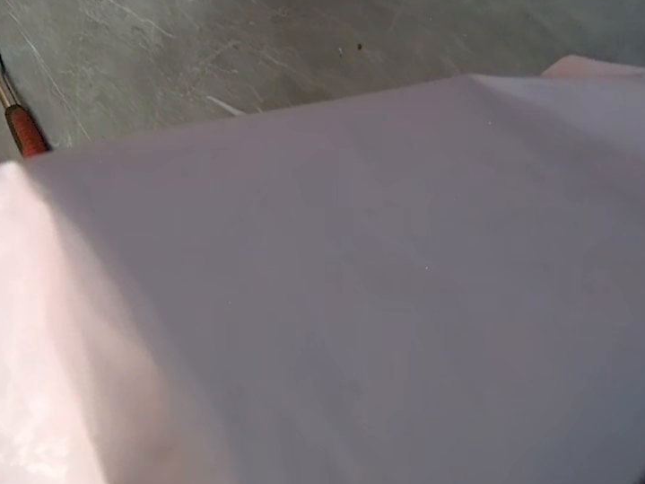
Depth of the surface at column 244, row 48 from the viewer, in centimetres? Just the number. 25.6
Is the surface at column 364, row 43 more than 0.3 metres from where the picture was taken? Nope
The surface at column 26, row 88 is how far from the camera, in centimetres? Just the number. 49.0
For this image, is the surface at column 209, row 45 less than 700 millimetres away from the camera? Yep
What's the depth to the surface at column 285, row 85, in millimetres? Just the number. 242
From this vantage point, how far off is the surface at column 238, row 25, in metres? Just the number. 0.255
